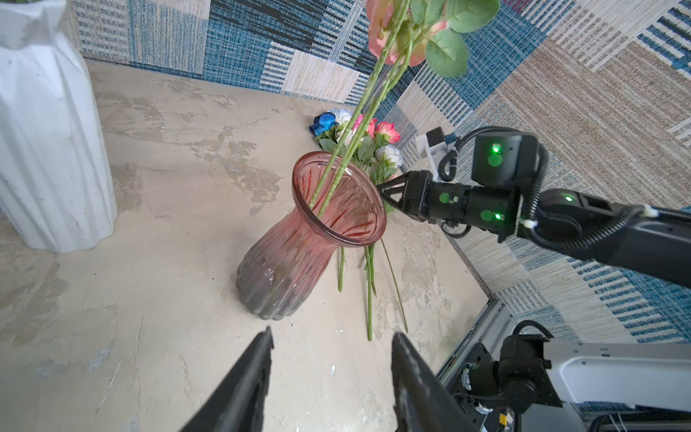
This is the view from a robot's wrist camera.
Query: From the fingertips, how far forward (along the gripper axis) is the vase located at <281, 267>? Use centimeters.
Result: 14.9 centimeters.
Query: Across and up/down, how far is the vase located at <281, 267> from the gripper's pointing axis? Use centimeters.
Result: Left 5.2 centimeters, down 8.5 centimeters.
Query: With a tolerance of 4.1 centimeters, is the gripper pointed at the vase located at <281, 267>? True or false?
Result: False.
